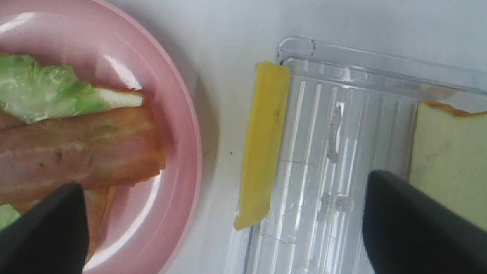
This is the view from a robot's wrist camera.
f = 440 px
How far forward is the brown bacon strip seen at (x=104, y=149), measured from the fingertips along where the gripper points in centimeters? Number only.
12.6
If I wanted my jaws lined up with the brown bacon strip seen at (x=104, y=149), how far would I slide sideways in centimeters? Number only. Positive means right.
-6.4
